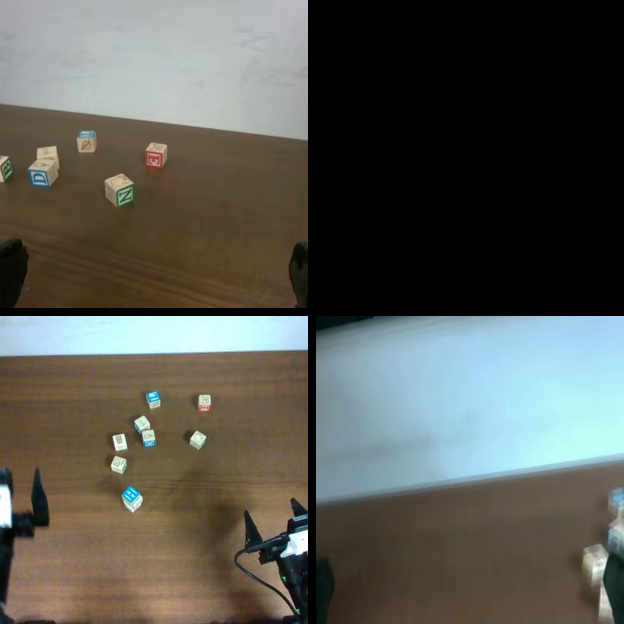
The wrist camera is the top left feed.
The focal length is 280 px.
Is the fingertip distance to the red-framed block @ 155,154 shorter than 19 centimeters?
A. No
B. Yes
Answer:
A
